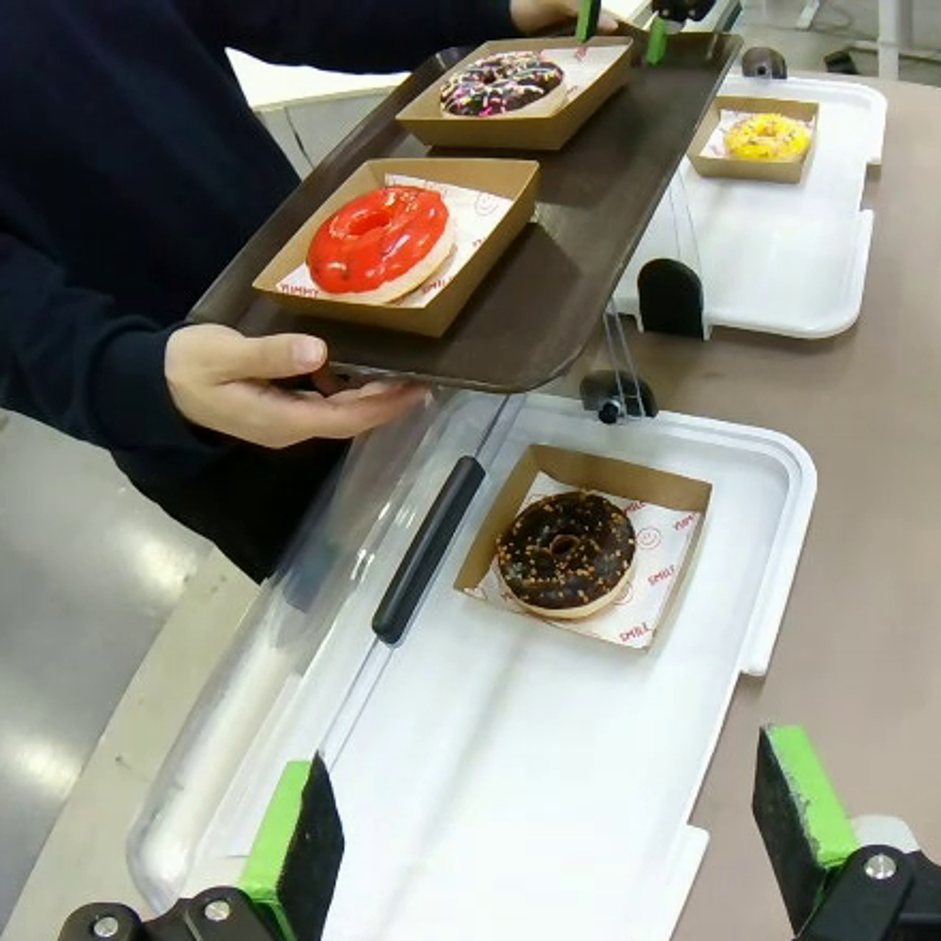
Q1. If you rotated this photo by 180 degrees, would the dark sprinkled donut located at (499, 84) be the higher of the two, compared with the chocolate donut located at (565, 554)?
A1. no

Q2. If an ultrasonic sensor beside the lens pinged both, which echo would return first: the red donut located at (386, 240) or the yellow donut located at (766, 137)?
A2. the red donut

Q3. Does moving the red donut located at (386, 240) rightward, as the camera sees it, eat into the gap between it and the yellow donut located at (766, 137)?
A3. yes

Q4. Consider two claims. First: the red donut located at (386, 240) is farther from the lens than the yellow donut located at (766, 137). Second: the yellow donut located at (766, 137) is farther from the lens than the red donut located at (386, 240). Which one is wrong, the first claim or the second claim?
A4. the first claim

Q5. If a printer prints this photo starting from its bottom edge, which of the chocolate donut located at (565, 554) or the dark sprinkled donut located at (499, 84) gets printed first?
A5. the chocolate donut

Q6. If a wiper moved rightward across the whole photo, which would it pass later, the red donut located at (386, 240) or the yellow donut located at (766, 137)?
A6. the yellow donut

